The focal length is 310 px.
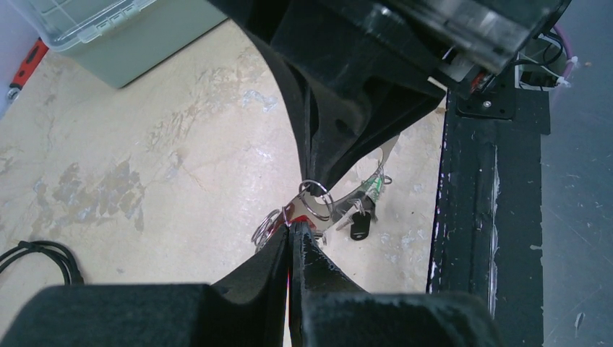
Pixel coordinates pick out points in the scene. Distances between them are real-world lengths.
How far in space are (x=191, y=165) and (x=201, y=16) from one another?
248 millimetres

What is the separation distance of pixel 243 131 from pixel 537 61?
0.415m

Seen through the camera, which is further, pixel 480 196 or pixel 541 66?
pixel 541 66

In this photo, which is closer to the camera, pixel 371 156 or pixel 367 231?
pixel 367 231

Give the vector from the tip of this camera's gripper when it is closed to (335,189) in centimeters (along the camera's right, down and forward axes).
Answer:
(3.9, -0.7, 24.8)

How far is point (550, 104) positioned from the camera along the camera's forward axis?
39.7 cm

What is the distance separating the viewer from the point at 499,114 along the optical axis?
1.306 ft

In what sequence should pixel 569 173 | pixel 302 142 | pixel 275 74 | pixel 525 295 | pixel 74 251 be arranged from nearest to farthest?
pixel 275 74 < pixel 302 142 < pixel 525 295 < pixel 569 173 < pixel 74 251

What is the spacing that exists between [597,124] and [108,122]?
68.4 centimetres

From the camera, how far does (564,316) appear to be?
0.310m

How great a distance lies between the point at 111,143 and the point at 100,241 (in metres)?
0.152

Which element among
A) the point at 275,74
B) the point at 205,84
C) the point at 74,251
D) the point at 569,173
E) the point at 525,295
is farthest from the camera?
the point at 205,84

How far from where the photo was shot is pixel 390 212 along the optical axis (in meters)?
0.379

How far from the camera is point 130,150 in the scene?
461 mm

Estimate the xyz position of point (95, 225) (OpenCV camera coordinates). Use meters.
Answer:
(-0.296, 0.067, 0.422)

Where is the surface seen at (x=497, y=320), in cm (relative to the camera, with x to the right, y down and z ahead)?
(19.2, 14.9, 31.7)

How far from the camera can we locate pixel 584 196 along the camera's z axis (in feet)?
1.149

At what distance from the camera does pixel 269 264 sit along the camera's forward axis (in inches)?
3.87

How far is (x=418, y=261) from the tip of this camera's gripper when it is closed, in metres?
0.254

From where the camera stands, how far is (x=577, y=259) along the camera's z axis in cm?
32.8

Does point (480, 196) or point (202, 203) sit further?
point (202, 203)

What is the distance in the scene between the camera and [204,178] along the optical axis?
427 mm

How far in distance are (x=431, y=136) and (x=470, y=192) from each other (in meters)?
0.089

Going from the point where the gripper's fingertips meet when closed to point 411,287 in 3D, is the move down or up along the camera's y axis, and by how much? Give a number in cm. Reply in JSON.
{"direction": "down", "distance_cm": 10.1}

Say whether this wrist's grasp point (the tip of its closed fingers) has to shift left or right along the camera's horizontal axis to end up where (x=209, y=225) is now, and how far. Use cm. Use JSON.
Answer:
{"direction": "left", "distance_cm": 12.4}

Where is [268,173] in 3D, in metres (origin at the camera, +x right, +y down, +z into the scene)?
(-0.058, -0.003, 0.418)
